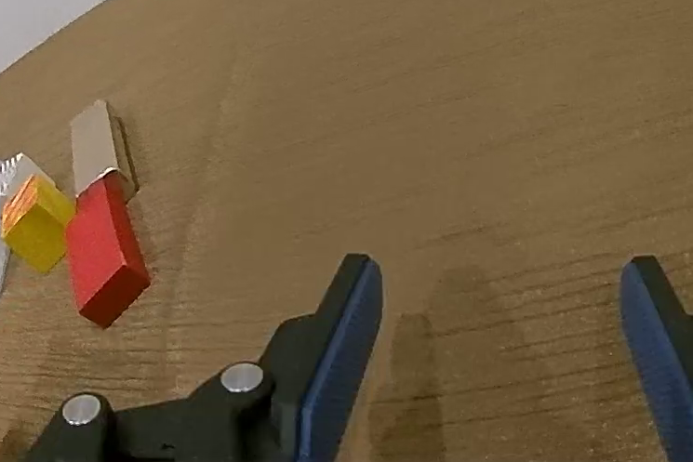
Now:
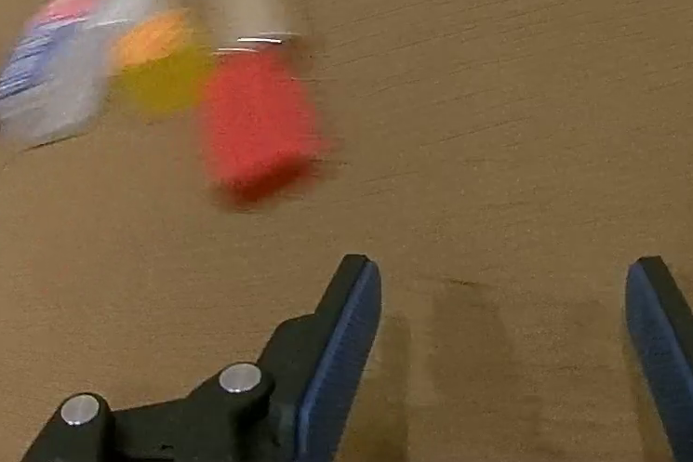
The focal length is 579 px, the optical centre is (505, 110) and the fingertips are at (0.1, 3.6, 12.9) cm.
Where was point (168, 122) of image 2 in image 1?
[57, 270]
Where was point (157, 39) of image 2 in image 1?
[31, 202]
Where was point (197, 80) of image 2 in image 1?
[61, 229]
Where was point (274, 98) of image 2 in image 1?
[107, 229]
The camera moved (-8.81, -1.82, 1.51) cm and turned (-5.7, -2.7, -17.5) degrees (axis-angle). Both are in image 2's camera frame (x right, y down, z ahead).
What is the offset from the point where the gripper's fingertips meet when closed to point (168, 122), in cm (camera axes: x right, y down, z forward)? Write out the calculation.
Match in image 1: (57, 270)
Lens distortion: too large to triangulate
Depth by eye ≈ 22.6 cm
Right of the camera ≈ -15.0 cm
Down from the camera ≈ 0.5 cm
Offset = (right, down, depth) − fingertips = (-15.0, 0.5, 22.6) − (0.1, 3.6, 12.9) = (-15.1, -3.1, 9.7) cm
Between the fingers? no
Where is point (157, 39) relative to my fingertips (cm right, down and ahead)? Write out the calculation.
Match in image 1: (31, 202)
Lens distortion: too large to triangulate
Depth by eye ≈ 21.8 cm
Right of the camera ≈ -15.2 cm
Down from the camera ≈ -3.1 cm
Offset = (right, down, depth) − fingertips = (-15.2, -3.1, 21.8) − (0.1, 3.6, 12.9) = (-15.3, -6.7, 8.9) cm
Between the fingers? no
